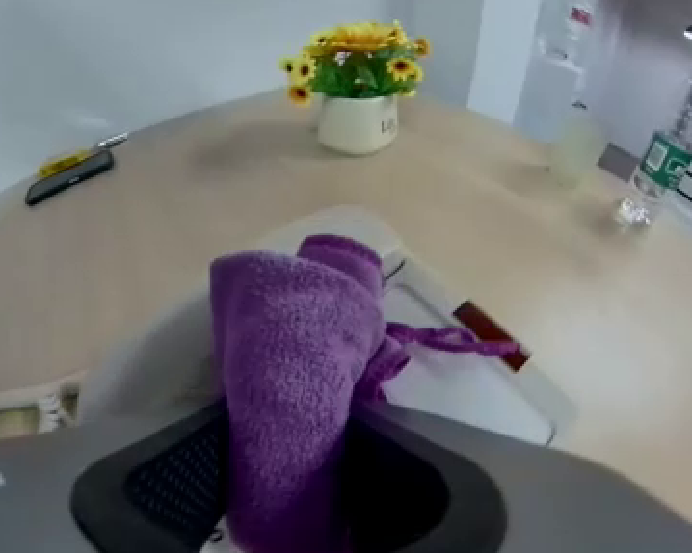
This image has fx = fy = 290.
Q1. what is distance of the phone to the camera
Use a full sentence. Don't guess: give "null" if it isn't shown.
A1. Along the camera's viewing axis, the phone is 13.6 inches out.

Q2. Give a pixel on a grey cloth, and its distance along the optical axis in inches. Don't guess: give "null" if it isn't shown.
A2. null

